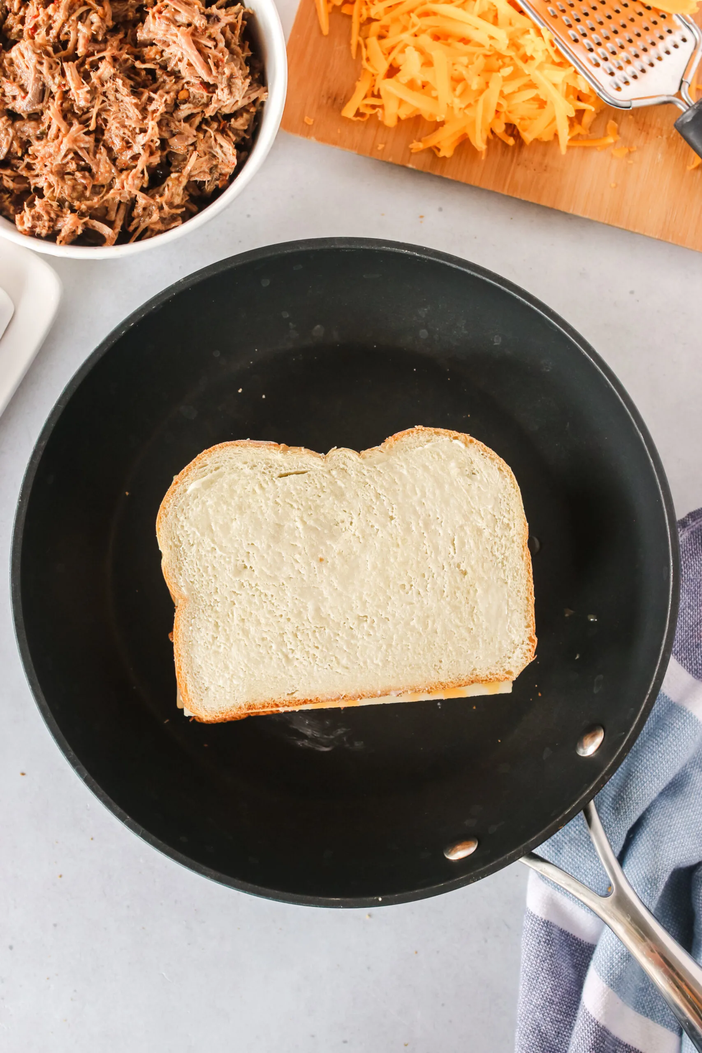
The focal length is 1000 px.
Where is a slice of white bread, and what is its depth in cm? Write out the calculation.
Location: (346, 576)
Edge pixels: (170, 589), (529, 560)
Apparent size = √((529 - 170)² + (589 - 560)²) = 360 px
Real size ≈ 13.9 cm
Depth = focal length · real size / apparent size = 1000 · 13.9 / 360 = 38.6 cm
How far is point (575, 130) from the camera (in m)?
0.397
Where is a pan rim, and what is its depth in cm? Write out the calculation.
Location: (411, 253)
Edge pixels: (258, 895), (432, 253)
Apparent size = √((432 - 258)² + (895 - 253)²) = 665 px
Real size ≈ 25.1 cm
Depth = focal length · real size / apparent size = 1000 · 25.1 / 665 = 37.7 cm
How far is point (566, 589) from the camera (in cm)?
40.6
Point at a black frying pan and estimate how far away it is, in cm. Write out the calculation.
Location: (323, 397)
Edge pixels: (339, 239), (349, 903)
Apparent size = √((349 - 339)² + (903 - 239)²) = 664 px
Real size ≈ 26.8 cm
Depth = focal length · real size / apparent size = 1000 · 26.8 / 664 = 40.4 cm
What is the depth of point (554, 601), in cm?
40.7
